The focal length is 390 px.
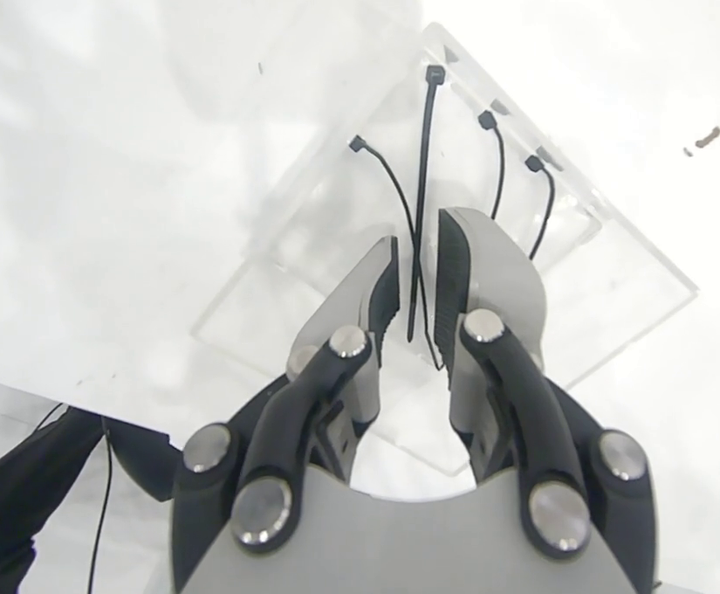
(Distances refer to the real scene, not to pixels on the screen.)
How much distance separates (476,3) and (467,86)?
2.2cm

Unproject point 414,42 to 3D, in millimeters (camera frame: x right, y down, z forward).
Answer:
(15, -72, 99)

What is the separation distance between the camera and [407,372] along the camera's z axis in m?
0.17

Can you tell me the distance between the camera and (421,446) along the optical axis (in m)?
0.19

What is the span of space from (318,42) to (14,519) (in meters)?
0.91

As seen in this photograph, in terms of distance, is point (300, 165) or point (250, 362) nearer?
point (300, 165)

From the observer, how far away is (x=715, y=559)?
235mm

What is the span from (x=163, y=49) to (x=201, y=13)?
0.049 feet

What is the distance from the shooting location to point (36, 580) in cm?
163.9

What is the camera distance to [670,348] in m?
0.15

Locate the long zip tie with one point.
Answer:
[427, 154]

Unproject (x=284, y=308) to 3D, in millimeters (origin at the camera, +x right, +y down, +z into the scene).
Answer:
(-27, 3, 153)

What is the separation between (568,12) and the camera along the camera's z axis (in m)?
0.09

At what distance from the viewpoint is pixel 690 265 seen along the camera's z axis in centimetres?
12.9

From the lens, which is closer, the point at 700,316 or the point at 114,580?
the point at 700,316

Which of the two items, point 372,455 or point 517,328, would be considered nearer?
point 517,328

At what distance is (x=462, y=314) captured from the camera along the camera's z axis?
91mm

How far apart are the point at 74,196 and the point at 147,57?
5.3cm
